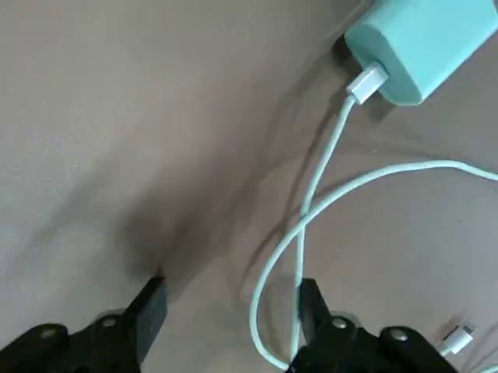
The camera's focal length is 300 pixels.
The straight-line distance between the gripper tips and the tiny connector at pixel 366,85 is 11.5cm.
